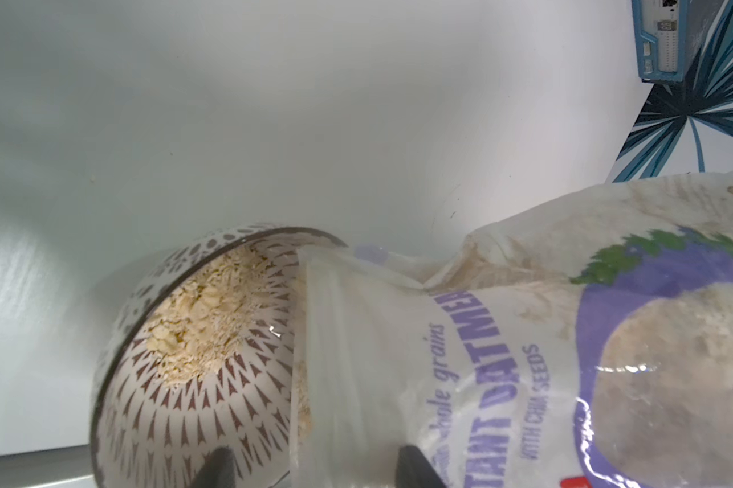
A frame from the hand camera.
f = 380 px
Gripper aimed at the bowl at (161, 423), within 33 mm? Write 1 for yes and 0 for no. 0
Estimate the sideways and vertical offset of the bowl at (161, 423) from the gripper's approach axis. left: 62 mm, down: 43 mm
